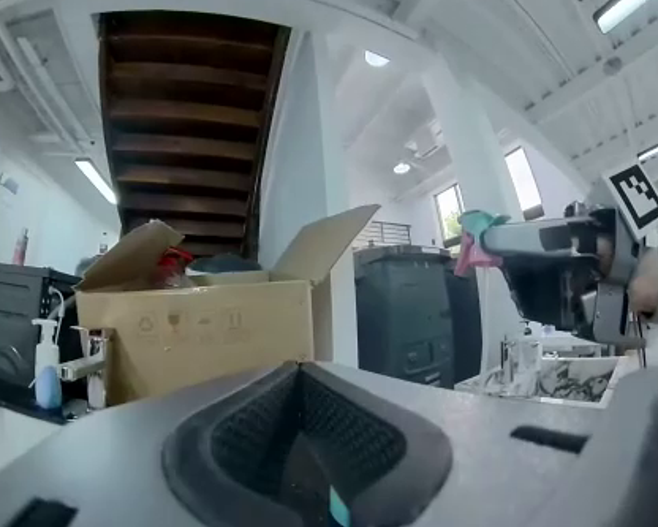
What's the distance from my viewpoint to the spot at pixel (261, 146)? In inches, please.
About 66.5 inches.

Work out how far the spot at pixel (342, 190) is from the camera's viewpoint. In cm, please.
About 91.8 centimeters.

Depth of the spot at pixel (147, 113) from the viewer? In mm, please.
About 1212 millimeters.

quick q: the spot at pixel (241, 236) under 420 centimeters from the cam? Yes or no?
Yes.

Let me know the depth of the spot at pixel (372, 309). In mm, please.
About 1040 millimeters.

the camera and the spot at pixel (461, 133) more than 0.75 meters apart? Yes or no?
Yes.

